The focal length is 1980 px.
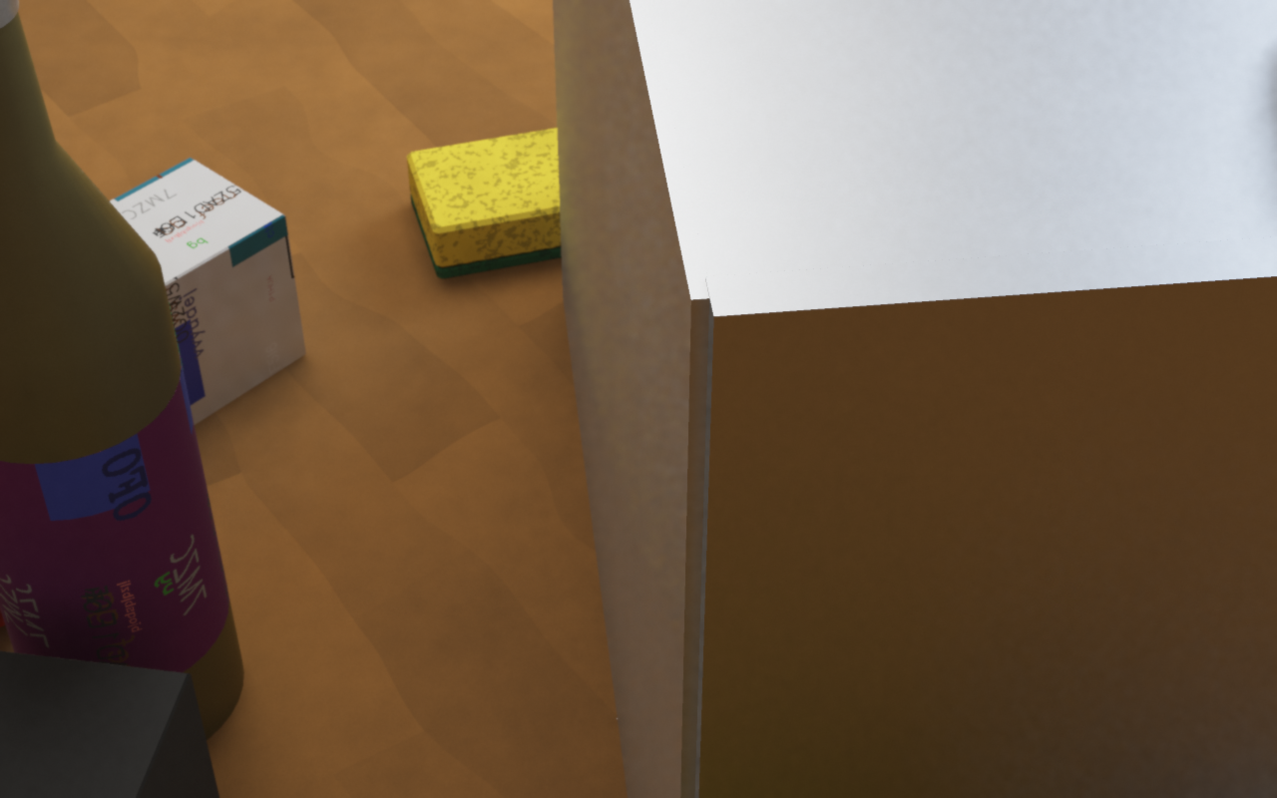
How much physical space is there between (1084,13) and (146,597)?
364mm

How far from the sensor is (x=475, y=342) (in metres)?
0.874

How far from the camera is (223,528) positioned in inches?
31.08

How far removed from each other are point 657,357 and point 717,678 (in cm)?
7.4

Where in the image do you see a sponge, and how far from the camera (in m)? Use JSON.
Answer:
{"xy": [488, 202], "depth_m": 0.902}

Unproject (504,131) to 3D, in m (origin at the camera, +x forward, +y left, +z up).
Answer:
(0.996, 0.067, 0.134)

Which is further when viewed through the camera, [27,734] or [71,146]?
[71,146]

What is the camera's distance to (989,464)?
40.6 centimetres

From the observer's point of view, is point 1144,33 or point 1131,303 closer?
point 1131,303

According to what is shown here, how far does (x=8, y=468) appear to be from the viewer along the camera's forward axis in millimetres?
603

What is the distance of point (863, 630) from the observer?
43.6 centimetres

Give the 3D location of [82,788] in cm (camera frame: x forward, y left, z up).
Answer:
(58.2, 16.3, -11.4)

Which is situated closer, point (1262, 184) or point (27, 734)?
point (1262, 184)

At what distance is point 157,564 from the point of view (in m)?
0.646

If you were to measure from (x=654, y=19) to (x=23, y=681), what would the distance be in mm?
306

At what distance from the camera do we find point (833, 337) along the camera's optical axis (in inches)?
14.88

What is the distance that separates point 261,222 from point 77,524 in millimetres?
224

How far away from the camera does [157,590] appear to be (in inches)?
25.68
